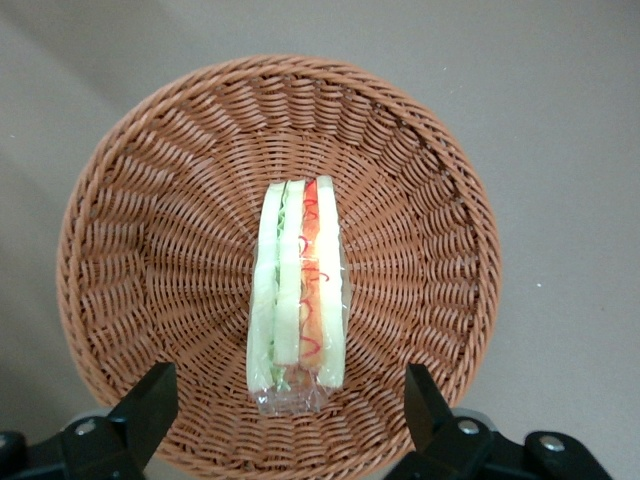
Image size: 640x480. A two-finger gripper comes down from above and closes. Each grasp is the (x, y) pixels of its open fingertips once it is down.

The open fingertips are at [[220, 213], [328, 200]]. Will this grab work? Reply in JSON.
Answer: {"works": false, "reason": "finger_hits_object"}

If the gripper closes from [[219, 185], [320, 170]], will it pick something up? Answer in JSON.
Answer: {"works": false, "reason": "slips"}

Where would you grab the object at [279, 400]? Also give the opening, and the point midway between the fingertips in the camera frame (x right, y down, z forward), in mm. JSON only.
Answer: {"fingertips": [[224, 317], [372, 306]], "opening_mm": 82, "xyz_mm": [-13, 37, 214]}

